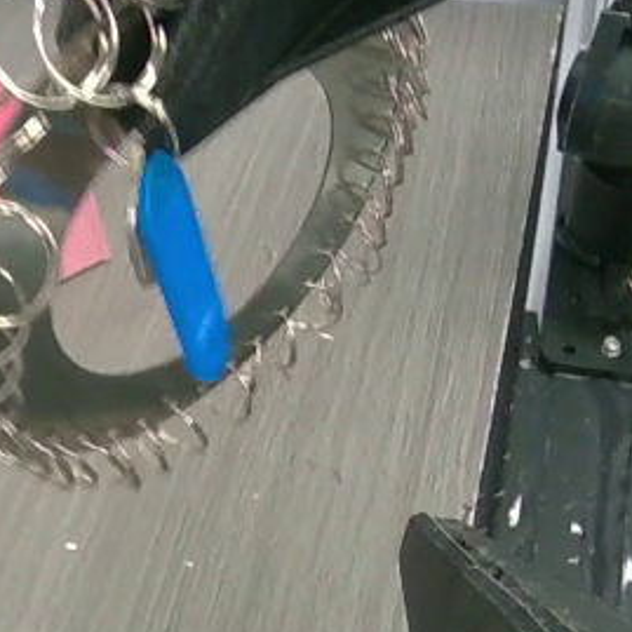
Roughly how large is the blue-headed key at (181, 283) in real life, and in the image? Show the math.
Real size ≈ 4.7 cm
Opposite edges: (142, 155), (212, 384)
Apparent size = √((212 − 142)² + (384 − 155)²) = 239 px
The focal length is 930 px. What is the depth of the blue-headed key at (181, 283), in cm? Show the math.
Depth = focal length × real size ÷ apparent size = 930 × 4.7 ÷ 239 = 18.3 cm
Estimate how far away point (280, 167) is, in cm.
61.6
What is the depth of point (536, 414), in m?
0.48
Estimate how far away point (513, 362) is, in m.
0.51
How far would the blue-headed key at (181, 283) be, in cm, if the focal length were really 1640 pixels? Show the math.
Depth = focal length × real size ÷ apparent size = 1640 × 4.7 ÷ 239 = 32.3 cm
